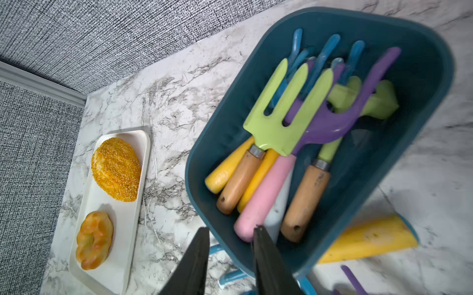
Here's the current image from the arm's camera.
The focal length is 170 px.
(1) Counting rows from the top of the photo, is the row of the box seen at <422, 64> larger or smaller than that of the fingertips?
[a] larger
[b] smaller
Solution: b
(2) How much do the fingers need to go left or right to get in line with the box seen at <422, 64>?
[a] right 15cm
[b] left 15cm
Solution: a
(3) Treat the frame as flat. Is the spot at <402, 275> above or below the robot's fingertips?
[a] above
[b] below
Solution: b
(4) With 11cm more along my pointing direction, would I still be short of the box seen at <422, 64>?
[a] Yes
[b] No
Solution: b
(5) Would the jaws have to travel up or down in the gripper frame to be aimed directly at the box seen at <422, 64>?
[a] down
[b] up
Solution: b
